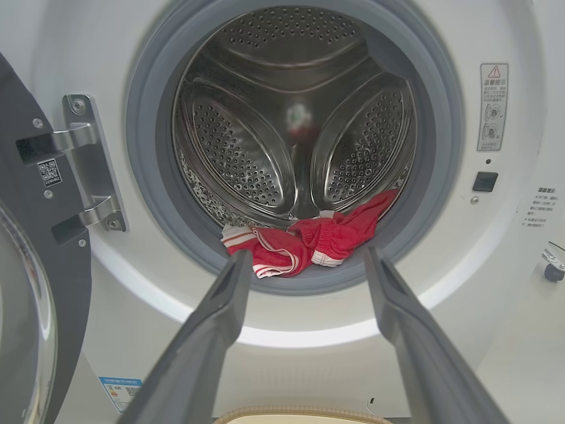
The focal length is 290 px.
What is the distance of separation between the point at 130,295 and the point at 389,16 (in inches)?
16.08

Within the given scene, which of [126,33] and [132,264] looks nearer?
[126,33]

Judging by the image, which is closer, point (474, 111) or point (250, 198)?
point (474, 111)

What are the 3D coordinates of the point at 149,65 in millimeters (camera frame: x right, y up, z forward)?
(-118, 131, 265)

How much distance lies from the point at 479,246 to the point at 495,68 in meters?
0.189

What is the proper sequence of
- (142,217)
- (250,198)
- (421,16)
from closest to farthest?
(421,16), (142,217), (250,198)

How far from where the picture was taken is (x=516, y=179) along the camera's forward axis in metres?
0.273

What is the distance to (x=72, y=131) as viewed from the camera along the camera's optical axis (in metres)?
0.270

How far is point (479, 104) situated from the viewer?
25.4 cm

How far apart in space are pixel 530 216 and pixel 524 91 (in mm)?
138

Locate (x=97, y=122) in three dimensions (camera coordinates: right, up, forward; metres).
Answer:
(-0.175, 0.085, 0.283)

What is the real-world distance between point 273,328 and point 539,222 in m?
0.356

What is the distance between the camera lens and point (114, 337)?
0.406m

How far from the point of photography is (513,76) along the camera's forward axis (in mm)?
237

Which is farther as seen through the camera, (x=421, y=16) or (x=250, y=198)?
(x=250, y=198)

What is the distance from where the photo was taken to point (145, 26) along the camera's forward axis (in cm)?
25.1

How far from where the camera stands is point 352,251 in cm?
37.8

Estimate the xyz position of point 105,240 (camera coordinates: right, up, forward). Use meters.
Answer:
(-0.204, -0.033, 0.341)

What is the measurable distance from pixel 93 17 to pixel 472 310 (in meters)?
0.510

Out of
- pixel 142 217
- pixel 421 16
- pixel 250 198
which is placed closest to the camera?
pixel 421 16

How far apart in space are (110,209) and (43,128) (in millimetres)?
100

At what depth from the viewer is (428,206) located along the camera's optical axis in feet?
1.017

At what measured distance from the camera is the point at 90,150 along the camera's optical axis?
11.61 inches
